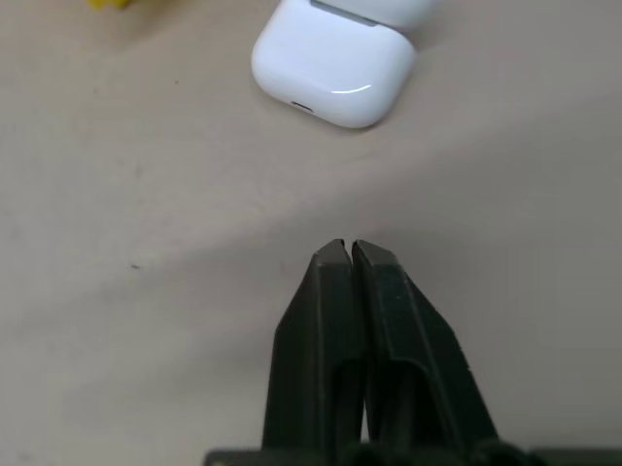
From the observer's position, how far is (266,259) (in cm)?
12.7

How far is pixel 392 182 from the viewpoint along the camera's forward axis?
12.4 centimetres

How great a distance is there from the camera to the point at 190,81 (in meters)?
0.14

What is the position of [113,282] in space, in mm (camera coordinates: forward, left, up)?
(136, 72, -17)

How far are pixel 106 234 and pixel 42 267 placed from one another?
0.095 ft

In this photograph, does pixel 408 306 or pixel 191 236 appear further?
pixel 191 236

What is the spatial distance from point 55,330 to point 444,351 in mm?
138

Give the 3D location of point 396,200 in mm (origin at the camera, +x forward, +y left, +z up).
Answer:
(122, -27, 11)

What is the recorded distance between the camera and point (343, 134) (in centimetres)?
12.9

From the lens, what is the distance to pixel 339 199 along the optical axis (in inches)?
4.97

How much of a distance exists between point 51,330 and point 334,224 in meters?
0.11

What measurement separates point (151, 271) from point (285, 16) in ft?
0.32

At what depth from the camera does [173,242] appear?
0.443 feet

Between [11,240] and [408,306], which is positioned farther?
[11,240]

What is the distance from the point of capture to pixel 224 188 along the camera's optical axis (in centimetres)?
13.5

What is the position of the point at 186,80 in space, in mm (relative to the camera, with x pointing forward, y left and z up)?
(143, 48, 59)

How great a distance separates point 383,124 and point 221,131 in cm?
5.8

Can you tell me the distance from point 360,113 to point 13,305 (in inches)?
5.71

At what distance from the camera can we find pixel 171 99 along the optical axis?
0.14m

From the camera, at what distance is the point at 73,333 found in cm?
13.6

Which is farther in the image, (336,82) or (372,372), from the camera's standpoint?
(336,82)
